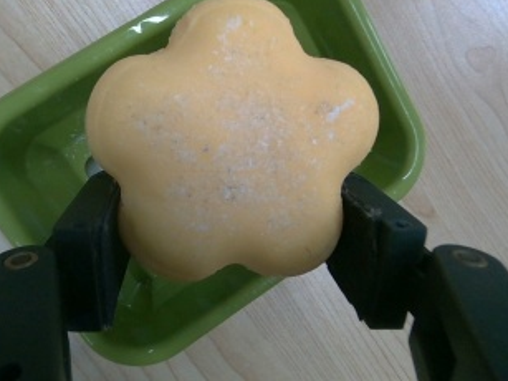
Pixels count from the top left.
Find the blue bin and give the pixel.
Can't see any blue bin
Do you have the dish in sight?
Yes
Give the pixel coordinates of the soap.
(x=230, y=136)
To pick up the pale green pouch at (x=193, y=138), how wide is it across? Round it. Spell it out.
Not in frame
